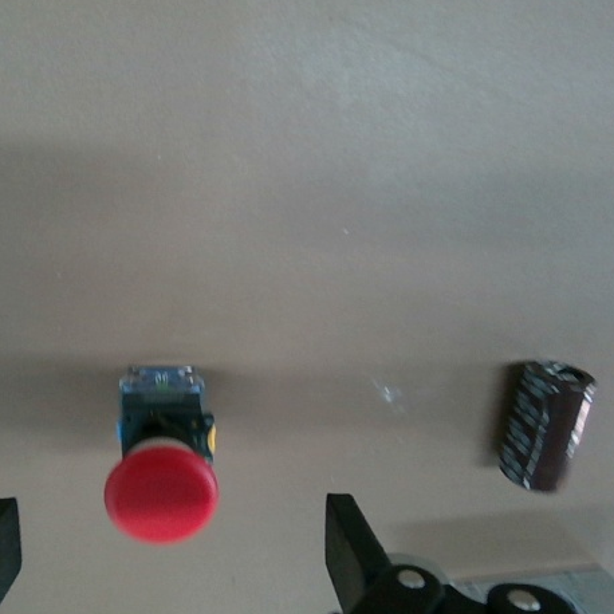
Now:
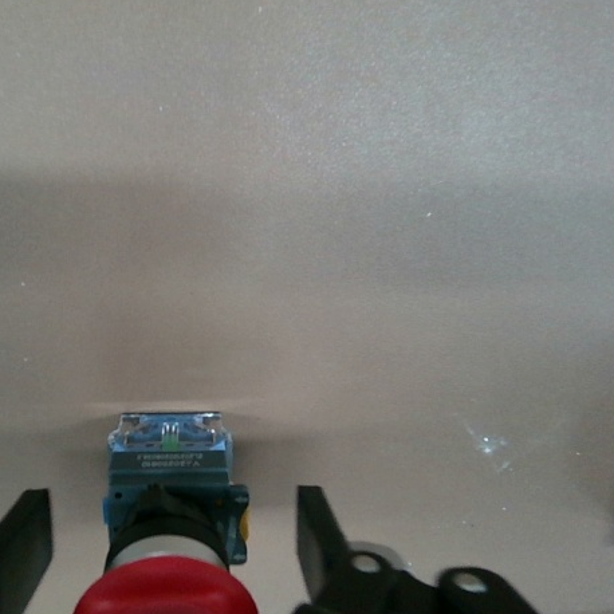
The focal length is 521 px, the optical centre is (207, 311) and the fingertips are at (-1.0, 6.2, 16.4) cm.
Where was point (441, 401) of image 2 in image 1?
[355, 362]
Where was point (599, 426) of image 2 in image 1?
[468, 382]
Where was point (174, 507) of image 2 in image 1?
[167, 424]
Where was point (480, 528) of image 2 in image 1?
[382, 454]
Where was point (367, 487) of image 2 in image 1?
[299, 423]
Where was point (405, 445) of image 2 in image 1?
[328, 393]
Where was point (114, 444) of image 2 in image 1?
[123, 387]
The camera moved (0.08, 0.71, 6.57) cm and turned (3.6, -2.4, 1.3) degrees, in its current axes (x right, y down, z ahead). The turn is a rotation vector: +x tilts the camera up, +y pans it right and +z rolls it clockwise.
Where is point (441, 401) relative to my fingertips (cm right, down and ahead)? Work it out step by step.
Match in image 1: (355, 362)
Lens distortion: small
Corrected for the turn = (355, 362) rotated by (-3.6, 2.4, -1.3) degrees = (382, 392)
Shift in x = 382 − 441 = -59 px
Pixels from centre = 382 − 207 = 175 px
Depth = (focal length × move right − pixels from centre × move ahead) ÷ shift = (521 × 0.08 − 175 × 6.57) ÷ (-59) = (41.68 − 1149.75) ÷ (-59) = -1108.07 ÷ (-59) = 18.8 cm
Right of the camera = (x − centre x) × depth ÷ focal length = (441 − 207) × 18.8 ÷ 521 = 8.4 cm
Down from the camera = (y − centre y) × depth ÷ focal length = (401 − 311) × 18.8 ÷ 521 = 3.2 cm
From the fingertips = (right, down, depth) − fingertips = (8.4, 3.2, 18.8) − (-1.0, 6.2, 16.4) = (9.4, -3.0, 2.4) cm
Between the fingers? no
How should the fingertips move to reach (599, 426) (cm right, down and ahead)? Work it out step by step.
Match in image 1: (468, 382)
Lens distortion: small
Corrected for the turn = (468, 382) rotated by (-3.6, 2.4, -1.3) degrees = (501, 411)
Shift in x = 501 − 599 = -98 px
Pixels from centre = 501 − 207 = 294 px
Depth = (focal length × move right − pixels from centre × move ahead) ÷ shift = (521 × 0.08 − 294 × 6.57) ÷ (-98) = (41.68 − 1931.58) ÷ (-98) = -1889.9 ÷ (-98) = 19.3 cm
Right of the camera ≈ 14.7 cm
Down from the camera ≈ 4.3 cm
From the fingertips = (right, down, depth) − fingertips = (14.7, 4.3, 19.3) − (-1.0, 6.2, 16.4) = (15.7, -1.9, 2.9) cm
Between the fingers? no
